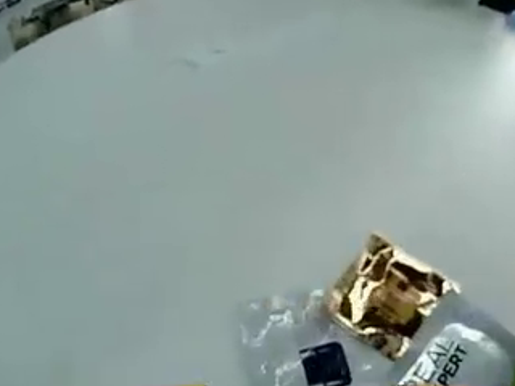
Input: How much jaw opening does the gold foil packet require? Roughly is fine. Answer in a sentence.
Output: I'd estimate 5 centimetres.
